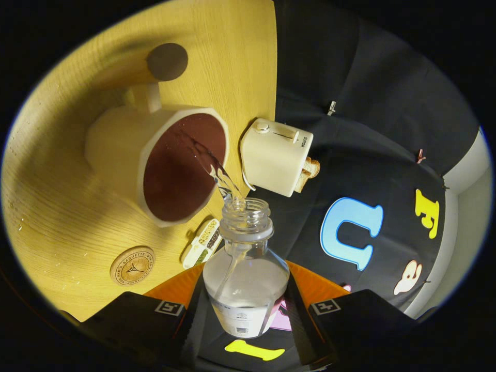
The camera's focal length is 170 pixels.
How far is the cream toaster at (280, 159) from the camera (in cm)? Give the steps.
Actual size ~ 14.9 cm
Endpoints: (239, 147), (303, 167)
Apparent size = sqrt((303 - 239)**2 + (167 - 147)**2) = 67 px
Depth = focal length * actual size / apparent size = 170 * 14.9 / 67 = 37.8 cm
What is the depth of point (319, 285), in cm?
8.7
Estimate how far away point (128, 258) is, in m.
0.18
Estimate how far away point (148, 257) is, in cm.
23.0
